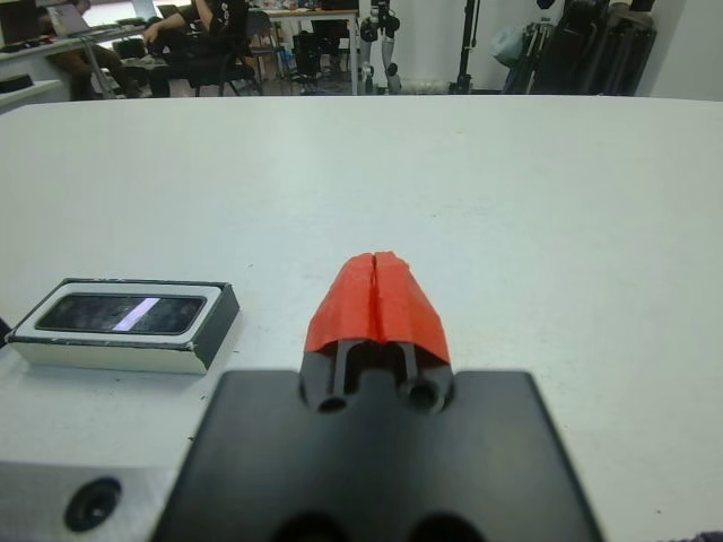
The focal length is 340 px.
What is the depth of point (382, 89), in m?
2.673
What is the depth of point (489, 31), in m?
2.584
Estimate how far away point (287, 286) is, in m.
0.218
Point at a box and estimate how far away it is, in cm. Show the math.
Position in the image: (119, 326)
Endpoints: (22, 319), (227, 329)
Size in the image = √((227 - 22)² + (329 - 319)²) = 205 px
Physical size ≈ 10.6 cm
Distance = focal length · physical size / size in the image = 340 · 10.6 / 205 = 17.6 cm
